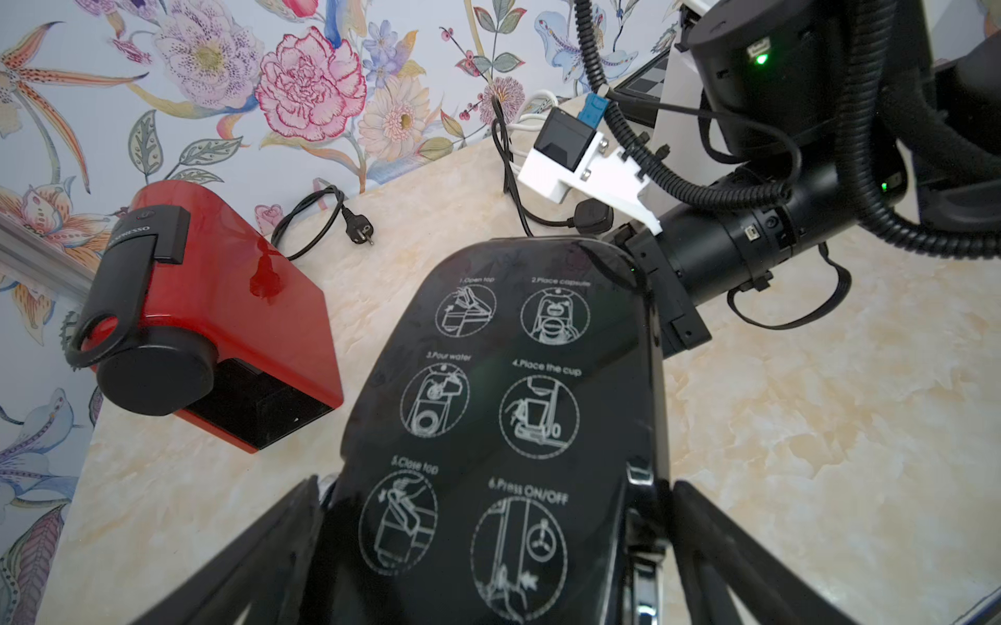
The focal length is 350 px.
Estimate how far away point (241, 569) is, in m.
0.07
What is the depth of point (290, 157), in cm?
55.9
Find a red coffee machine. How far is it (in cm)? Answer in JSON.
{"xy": [203, 335], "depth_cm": 25.6}
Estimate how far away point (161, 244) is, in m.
0.27
